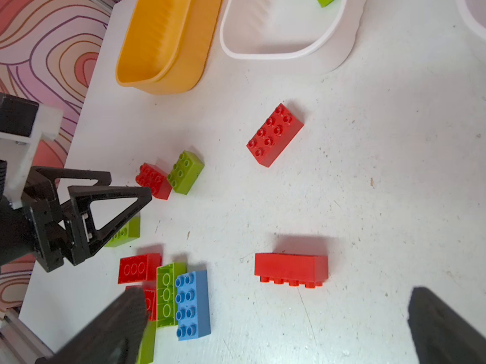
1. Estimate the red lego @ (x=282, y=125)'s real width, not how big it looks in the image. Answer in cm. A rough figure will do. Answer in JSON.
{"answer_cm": 4}
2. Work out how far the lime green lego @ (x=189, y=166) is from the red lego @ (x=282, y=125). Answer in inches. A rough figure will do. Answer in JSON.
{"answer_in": 6}
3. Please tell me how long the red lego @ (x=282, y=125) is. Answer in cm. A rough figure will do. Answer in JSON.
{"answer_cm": 6}
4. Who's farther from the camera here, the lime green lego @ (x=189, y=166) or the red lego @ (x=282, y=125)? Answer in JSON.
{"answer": "lime green lego"}
